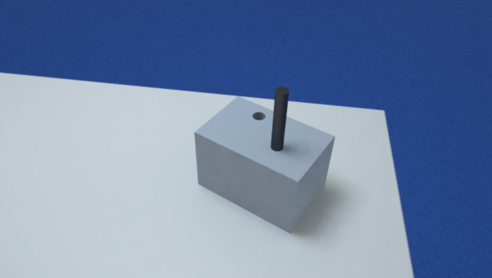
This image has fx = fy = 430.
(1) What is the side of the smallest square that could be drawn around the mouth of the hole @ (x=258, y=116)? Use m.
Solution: 0.014 metres
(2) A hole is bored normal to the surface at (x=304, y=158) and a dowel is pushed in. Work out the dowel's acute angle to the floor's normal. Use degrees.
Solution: 0 deg
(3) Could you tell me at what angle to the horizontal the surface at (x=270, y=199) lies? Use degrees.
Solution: 90 deg
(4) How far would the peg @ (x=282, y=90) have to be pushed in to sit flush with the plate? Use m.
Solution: 0.069 metres
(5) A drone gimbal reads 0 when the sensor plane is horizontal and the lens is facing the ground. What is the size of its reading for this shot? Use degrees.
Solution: 49 deg
